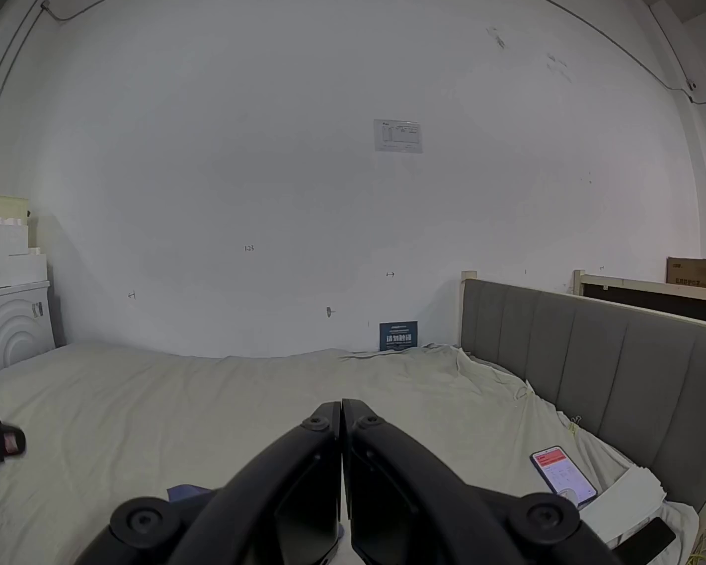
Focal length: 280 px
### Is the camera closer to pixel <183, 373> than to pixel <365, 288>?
Yes

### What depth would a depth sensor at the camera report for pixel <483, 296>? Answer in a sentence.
As far as I can tell, pixel <483, 296> is 98.3 cm from the camera.

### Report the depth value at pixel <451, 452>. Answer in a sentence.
The image puts pixel <451, 452> at a depth of 49.0 cm.

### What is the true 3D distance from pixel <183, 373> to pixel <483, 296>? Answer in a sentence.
A string stretched from pixel <183, 373> to pixel <483, 296> would measure 114.3 cm.

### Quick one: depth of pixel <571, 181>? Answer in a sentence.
The distance between the lens and pixel <571, 181> is 128.3 cm.

